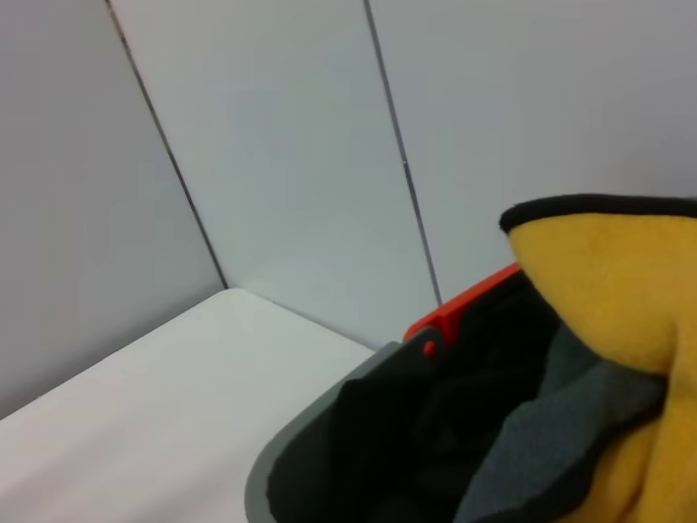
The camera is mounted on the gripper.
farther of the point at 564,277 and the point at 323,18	The point at 323,18.
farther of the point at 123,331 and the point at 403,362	The point at 123,331.
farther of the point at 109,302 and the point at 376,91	The point at 109,302.
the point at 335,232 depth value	65.0cm.
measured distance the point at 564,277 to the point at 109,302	68.2cm.
